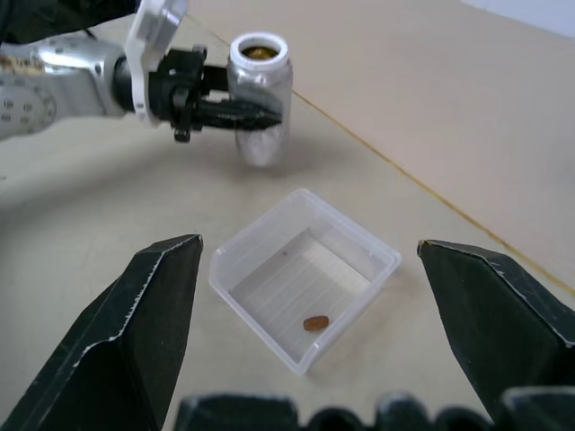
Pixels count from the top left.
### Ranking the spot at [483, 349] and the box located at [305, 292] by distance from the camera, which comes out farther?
box located at [305, 292]

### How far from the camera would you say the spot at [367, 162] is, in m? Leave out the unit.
0.342

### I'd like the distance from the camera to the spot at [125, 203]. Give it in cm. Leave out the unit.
32.0

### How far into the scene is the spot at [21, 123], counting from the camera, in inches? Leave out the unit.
10.6

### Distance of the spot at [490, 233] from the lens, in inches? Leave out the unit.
11.4

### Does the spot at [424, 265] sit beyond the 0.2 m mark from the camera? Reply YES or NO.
NO

